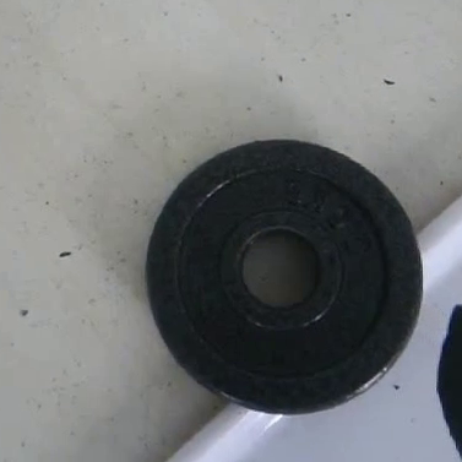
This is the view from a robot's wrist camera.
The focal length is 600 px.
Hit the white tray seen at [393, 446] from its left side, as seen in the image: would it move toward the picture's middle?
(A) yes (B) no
(B) no
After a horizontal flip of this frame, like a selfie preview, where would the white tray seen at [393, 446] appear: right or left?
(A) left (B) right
(A) left
